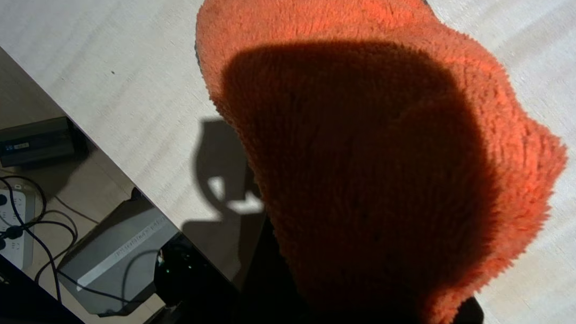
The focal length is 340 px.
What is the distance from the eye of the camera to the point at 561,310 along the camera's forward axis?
0.136 meters

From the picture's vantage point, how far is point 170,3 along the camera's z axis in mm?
146

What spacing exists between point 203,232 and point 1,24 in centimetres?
12.4

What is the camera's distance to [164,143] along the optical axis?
15.0cm

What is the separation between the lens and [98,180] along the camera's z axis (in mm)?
822

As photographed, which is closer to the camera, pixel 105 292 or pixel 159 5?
pixel 159 5

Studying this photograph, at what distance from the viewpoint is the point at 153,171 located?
0.497 ft

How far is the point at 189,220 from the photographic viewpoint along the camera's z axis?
5.98 inches

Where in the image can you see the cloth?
(372, 146)

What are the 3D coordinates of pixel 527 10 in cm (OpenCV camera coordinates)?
(9.6, -6.0, 13.0)

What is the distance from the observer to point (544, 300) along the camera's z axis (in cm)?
13.7

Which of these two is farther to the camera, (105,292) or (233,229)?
(105,292)

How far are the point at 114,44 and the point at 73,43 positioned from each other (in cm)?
1.8

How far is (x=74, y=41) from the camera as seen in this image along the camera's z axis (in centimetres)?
15.2

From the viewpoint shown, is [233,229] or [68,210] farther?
[68,210]

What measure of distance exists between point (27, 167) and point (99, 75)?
845mm

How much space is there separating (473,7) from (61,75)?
17.5 centimetres

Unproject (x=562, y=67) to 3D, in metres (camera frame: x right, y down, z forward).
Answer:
(0.110, -0.038, 0.130)
